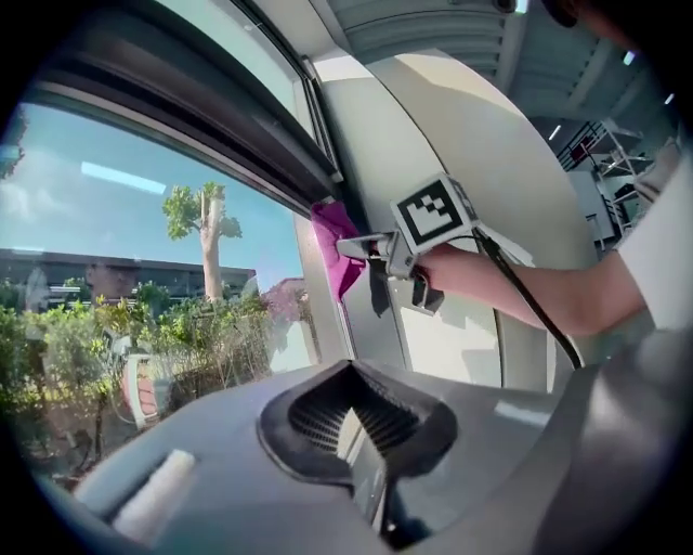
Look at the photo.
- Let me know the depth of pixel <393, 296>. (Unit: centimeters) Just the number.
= 40.3
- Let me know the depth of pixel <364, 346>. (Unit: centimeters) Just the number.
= 41.0
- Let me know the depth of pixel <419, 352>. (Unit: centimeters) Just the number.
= 38.5
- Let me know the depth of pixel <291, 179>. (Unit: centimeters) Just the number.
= 29.2
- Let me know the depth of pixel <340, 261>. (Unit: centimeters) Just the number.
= 27.6
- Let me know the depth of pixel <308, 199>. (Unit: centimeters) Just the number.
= 36.6
